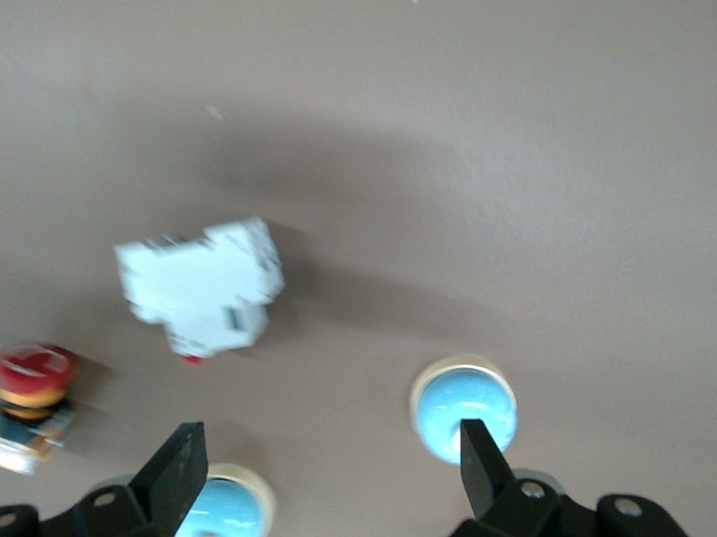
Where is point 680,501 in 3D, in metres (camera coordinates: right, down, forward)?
(0.213, 0.155, 0.287)

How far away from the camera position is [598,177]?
244mm

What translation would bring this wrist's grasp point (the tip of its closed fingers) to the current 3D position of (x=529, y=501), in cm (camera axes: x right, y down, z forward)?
(5.0, -0.6, -6.4)

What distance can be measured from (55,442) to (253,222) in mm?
216

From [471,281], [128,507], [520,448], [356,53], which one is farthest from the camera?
[520,448]

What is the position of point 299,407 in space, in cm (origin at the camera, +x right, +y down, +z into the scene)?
(-4.1, 9.3, 29.1)

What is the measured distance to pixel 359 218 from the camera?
0.259m

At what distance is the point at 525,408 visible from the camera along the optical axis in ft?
0.919

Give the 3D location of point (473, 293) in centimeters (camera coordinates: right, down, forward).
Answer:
(6.8, 1.4, 26.5)

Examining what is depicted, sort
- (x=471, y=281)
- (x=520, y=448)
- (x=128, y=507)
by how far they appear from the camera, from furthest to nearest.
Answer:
(x=520, y=448)
(x=471, y=281)
(x=128, y=507)

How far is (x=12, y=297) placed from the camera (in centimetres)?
28.4

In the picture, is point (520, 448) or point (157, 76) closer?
point (157, 76)

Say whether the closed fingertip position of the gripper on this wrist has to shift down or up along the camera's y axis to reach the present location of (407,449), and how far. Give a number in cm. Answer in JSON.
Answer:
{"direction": "down", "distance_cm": 6.1}

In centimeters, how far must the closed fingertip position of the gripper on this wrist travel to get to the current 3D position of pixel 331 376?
12.1

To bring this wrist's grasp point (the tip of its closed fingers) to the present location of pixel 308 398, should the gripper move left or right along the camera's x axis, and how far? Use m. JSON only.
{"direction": "left", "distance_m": 0.024}

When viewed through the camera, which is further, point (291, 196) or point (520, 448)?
point (520, 448)

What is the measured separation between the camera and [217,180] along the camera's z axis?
25.8 centimetres

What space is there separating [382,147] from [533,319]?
0.139 metres

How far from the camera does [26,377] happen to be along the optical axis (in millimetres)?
262

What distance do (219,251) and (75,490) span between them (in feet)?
0.770

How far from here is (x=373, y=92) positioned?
0.241 m

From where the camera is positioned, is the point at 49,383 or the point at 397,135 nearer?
the point at 397,135

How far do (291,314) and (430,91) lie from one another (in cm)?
15.7

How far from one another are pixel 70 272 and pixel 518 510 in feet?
0.958

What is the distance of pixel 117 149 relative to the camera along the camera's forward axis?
0.258 meters

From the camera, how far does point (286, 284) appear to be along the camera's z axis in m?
0.272

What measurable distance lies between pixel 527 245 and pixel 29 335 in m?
0.329
